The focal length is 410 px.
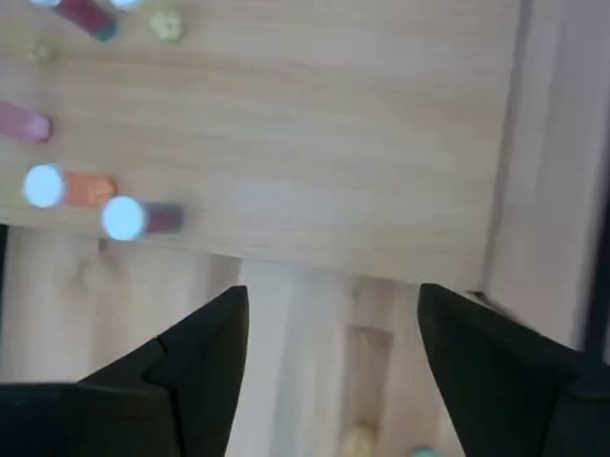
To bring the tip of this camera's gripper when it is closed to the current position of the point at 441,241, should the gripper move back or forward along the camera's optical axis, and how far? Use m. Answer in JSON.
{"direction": "forward", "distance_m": 0.166}

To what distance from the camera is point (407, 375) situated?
32.3 centimetres

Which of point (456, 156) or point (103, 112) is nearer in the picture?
point (456, 156)

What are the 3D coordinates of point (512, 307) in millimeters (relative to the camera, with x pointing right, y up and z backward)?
(156, -60, -312)

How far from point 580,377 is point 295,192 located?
239mm

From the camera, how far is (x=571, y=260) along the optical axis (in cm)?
30.5

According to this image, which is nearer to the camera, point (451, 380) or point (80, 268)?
point (451, 380)

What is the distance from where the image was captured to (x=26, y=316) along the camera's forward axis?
372 mm

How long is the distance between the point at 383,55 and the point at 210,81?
0.12m

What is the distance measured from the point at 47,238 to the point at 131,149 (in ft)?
0.46

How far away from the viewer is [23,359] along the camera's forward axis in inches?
14.70

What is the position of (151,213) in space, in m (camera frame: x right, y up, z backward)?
(-0.095, 0.009, -0.252)

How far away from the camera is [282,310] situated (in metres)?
0.34

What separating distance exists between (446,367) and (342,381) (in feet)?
0.84

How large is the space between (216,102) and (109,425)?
0.28m

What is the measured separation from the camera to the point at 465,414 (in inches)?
3.30

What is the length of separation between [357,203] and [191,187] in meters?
0.12

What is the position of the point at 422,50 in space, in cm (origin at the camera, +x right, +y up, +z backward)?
(7.8, 11.9, -27.5)

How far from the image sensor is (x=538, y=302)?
1.014 feet

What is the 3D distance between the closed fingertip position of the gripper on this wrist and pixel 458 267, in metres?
0.19

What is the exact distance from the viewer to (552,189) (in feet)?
1.01

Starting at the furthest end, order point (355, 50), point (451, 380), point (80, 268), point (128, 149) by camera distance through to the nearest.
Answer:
point (80, 268), point (128, 149), point (355, 50), point (451, 380)

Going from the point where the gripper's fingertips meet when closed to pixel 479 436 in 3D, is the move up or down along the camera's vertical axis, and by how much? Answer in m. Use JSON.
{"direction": "down", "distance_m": 0.020}

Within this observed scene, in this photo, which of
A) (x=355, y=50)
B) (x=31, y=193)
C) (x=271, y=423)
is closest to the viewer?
(x=31, y=193)

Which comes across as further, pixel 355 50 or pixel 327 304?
pixel 327 304

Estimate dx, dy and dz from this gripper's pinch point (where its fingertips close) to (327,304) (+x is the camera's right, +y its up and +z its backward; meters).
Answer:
(0.010, -0.041, -0.222)

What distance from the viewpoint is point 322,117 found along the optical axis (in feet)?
0.94
